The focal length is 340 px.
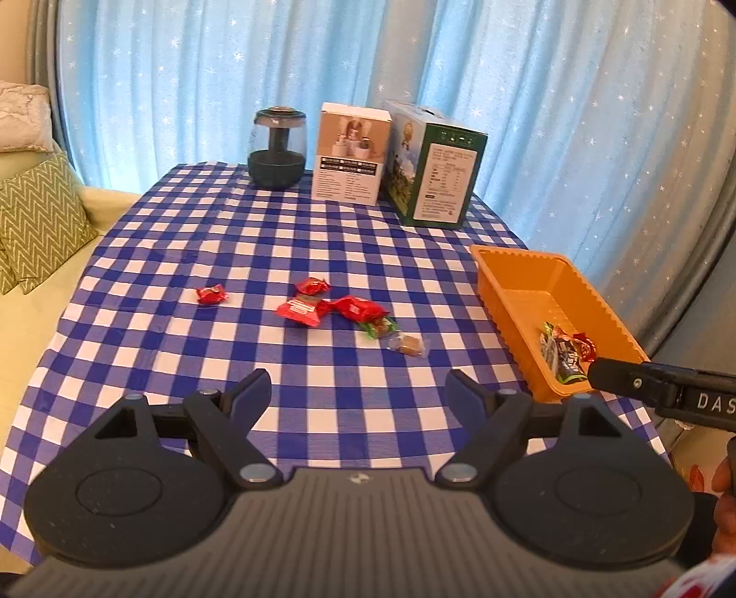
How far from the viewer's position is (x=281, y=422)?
30.1cm

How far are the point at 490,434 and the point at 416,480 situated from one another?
25mm

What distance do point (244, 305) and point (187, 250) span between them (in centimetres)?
14.9

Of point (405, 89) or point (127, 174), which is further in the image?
point (127, 174)

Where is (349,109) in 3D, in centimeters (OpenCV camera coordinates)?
(-1.8, -35.1, 60.0)

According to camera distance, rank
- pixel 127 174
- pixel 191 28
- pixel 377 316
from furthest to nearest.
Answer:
pixel 127 174 → pixel 191 28 → pixel 377 316

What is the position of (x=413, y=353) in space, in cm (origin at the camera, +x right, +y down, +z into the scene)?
(6.3, 7.2, 39.2)

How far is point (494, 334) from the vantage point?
444 millimetres

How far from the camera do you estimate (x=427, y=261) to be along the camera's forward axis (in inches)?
21.71

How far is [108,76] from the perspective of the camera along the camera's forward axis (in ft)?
2.566

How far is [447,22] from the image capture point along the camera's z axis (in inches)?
26.22

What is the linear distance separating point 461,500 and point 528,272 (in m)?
0.546

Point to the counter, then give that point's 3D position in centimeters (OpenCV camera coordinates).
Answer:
[230, 238], at (-20.0, -8.2, 50.8)

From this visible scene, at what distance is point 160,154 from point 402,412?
43.91 inches

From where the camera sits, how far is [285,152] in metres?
0.662

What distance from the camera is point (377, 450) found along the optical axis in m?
0.294

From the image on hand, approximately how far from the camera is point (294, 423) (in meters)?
0.303

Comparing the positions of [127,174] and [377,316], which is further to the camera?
[127,174]
